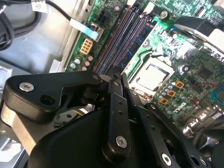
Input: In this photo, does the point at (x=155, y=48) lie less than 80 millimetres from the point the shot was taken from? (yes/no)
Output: no
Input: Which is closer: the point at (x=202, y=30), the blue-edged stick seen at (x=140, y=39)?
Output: Looks like the point at (x=202, y=30).
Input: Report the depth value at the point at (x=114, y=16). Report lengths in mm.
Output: Looks like 167 millimetres.
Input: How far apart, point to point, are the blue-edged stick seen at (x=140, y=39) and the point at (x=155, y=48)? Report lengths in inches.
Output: The distance is about 1.4 inches.
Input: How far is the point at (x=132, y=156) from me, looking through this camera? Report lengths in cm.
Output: 6.7 centimetres from the camera.
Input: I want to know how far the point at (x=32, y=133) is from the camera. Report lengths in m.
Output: About 0.061 metres.
